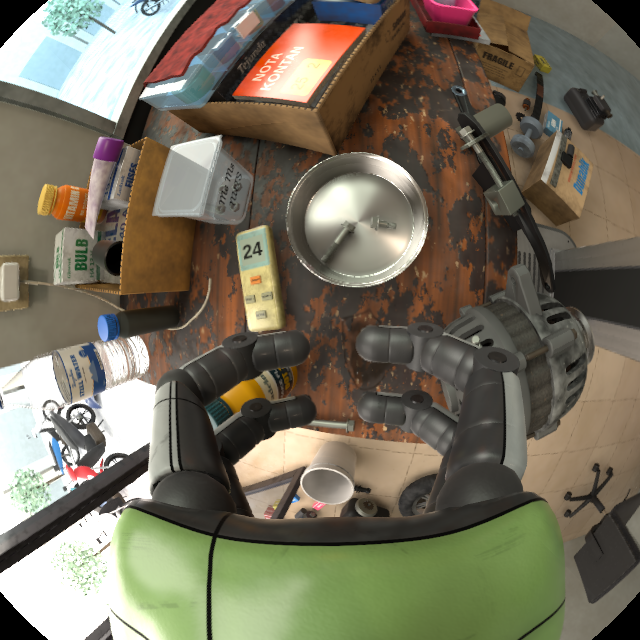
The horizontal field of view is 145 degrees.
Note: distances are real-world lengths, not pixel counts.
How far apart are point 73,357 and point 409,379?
0.482 metres

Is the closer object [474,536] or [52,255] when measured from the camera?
[474,536]

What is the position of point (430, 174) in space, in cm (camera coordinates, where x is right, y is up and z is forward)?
(13.4, 17.6, 25.1)

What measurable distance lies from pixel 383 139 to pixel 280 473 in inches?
60.23

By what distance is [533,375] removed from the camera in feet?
0.442

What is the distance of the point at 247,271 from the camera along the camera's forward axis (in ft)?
0.995

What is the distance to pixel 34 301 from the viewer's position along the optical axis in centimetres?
22.0

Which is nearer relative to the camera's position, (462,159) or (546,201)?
(462,159)

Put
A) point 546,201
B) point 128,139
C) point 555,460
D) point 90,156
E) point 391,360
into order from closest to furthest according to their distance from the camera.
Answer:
point 391,360 → point 90,156 → point 128,139 → point 546,201 → point 555,460

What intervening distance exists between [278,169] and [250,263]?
136mm

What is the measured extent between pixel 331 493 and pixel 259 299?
1.099m

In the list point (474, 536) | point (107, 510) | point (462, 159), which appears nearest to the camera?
point (474, 536)

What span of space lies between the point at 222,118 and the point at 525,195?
1.204m

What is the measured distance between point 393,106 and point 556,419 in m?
0.398

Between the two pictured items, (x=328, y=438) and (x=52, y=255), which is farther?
(x=328, y=438)

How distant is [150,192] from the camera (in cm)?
23.9

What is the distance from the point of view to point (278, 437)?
1.224 metres

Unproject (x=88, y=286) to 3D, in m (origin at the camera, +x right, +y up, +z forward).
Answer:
(-0.346, 0.050, 0.264)

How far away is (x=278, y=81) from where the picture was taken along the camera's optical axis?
7.35 inches

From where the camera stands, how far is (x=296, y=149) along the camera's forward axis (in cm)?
28.6

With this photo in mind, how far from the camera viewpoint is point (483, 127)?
15.5 centimetres

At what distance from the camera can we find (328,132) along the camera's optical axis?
8.80 inches

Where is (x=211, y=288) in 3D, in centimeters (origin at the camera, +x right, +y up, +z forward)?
(-15.7, 4.6, 34.2)
